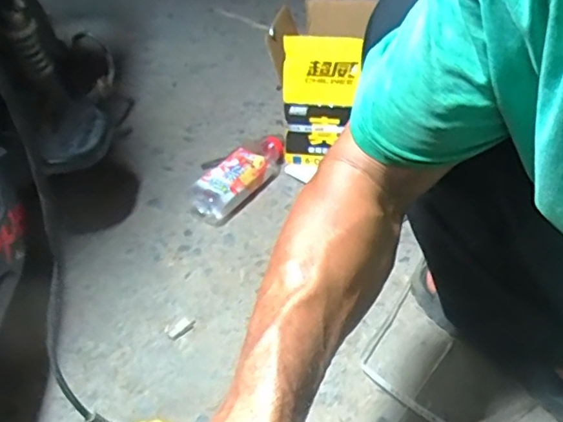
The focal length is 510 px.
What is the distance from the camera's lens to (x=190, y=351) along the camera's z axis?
0.623m

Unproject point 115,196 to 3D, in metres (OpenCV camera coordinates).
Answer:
(-0.297, -0.026, 0.907)

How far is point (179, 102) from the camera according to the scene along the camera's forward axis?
1.087m

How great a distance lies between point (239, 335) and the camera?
2.100ft

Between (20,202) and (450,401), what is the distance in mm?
579

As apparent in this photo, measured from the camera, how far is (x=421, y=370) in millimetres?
604

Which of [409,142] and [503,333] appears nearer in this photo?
[409,142]

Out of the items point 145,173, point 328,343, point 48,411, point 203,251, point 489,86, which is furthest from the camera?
point 145,173

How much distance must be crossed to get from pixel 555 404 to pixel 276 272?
40.9 centimetres

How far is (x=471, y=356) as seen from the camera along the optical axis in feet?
1.934

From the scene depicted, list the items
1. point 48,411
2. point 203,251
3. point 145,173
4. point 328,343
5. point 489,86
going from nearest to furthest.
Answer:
point 489,86
point 328,343
point 48,411
point 203,251
point 145,173

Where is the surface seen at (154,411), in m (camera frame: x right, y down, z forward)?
(-0.139, 0.219, 0.556)

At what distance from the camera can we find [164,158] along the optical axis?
3.081ft

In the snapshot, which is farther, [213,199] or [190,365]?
[213,199]

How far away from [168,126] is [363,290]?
29.67 inches

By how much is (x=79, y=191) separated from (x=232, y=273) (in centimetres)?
27.7

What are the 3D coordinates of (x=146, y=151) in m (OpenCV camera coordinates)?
(-0.252, -0.111, 0.952)

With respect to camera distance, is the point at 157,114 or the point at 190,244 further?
the point at 157,114

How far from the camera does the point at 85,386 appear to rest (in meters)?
0.591

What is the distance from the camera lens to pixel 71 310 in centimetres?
68.0

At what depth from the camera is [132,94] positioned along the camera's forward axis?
1027mm

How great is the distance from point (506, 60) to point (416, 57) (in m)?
0.054

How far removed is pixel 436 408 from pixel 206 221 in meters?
0.423
